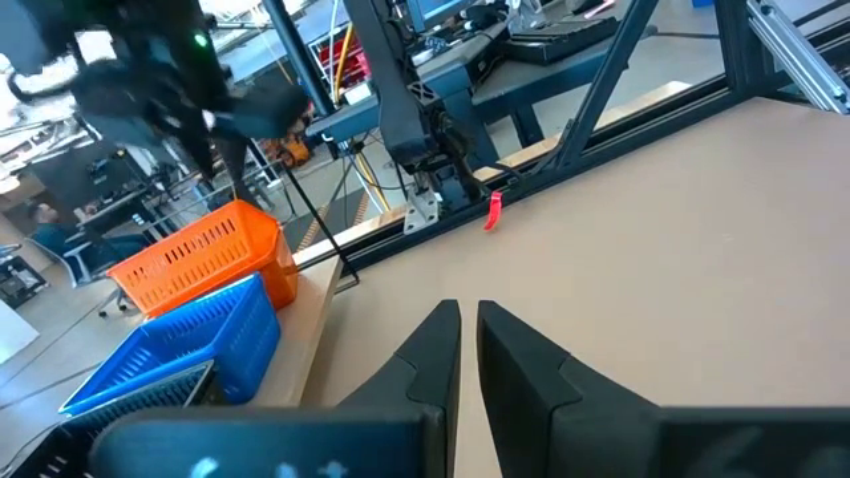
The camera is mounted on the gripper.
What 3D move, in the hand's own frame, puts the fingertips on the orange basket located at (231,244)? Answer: Left: 0.237 meters, down: 0.113 meters, forward: 0.362 meters
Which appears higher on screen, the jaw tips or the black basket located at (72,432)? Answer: The jaw tips
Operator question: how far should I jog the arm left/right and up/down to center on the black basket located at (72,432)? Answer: Left: 0.192 meters, down: 0.109 meters
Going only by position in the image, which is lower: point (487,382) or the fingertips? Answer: Point (487,382)
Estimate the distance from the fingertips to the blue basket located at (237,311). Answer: 0.322 meters
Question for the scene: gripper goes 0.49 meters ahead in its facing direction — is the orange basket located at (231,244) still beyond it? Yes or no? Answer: No
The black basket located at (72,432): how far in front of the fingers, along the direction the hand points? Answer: 0.074 meters
